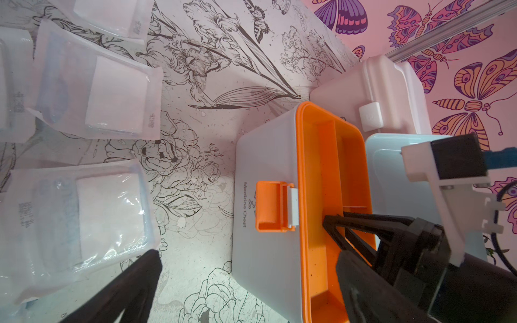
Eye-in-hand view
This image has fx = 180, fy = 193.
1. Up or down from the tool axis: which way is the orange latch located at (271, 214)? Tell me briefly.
It's down.
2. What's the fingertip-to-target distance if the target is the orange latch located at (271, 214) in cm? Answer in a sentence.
The Euclidean distance from the gripper fingertips to the orange latch located at (271, 214) is 8.3 centimetres.
